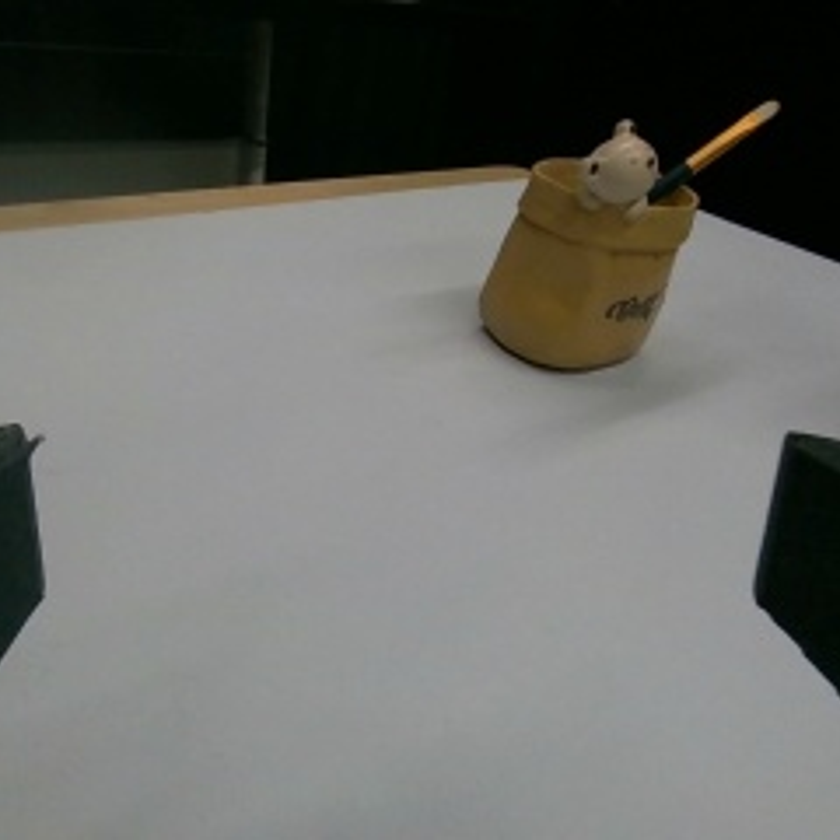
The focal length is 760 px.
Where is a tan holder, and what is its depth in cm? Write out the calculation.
Location: (582, 271)
Opposite edges: (545, 366), (607, 207)
Apparent size = √((607 − 545)² + (366 − 207)²) = 171 px
Actual size ≈ 7.3 cm
Distance = focal length × actual size ÷ apparent size = 760 × 7.3 ÷ 171 = 32.4 cm
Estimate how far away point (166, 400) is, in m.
0.29
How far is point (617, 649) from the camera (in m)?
0.21
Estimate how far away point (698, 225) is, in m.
0.58
